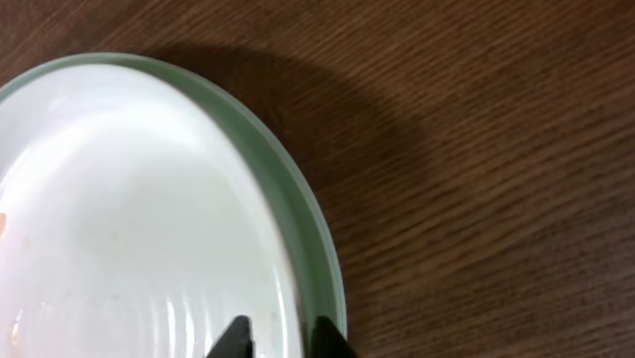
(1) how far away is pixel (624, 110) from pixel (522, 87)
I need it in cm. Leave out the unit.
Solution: 2.7
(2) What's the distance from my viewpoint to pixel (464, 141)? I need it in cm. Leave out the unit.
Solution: 13.2
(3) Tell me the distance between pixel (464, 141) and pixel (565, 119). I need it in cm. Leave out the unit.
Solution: 2.8
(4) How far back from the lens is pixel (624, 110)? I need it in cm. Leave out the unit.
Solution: 12.2
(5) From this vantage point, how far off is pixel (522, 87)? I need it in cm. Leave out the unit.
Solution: 12.8
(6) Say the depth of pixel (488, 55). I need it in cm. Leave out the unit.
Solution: 13.0
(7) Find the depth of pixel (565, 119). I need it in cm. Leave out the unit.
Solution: 12.5
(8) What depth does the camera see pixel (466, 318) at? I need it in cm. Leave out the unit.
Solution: 13.2
